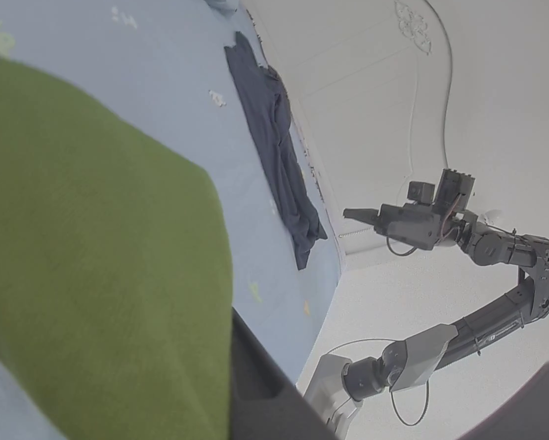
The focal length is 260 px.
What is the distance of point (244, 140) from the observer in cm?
50.8

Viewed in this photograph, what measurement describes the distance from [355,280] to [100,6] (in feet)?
3.510

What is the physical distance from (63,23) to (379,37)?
974 mm

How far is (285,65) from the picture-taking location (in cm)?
91.7

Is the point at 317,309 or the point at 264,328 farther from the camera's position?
the point at 317,309

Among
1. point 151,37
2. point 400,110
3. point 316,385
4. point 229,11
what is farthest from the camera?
point 400,110

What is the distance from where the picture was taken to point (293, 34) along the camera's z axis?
2.870 feet

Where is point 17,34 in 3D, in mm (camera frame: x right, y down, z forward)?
(-234, -169, 118)

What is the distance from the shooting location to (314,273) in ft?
2.213

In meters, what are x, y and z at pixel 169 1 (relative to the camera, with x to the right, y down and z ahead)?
(-0.192, -0.448, 0.376)

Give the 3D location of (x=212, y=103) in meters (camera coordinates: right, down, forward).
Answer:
(-0.107, -0.212, 0.428)

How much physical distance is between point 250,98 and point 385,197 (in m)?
0.601

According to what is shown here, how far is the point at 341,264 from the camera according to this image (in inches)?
37.25

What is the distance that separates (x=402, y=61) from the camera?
778 mm

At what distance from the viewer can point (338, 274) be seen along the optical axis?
2.937 feet

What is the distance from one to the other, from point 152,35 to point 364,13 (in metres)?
0.844

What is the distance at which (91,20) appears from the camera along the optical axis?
20.0cm

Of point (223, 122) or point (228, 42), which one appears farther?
point (228, 42)

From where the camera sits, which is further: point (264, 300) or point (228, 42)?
point (228, 42)

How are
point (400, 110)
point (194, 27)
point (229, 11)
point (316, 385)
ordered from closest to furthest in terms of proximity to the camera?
point (194, 27) → point (316, 385) → point (229, 11) → point (400, 110)

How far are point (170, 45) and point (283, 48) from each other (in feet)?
2.332

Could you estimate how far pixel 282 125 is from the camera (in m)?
0.677

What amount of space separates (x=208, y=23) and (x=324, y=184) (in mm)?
677
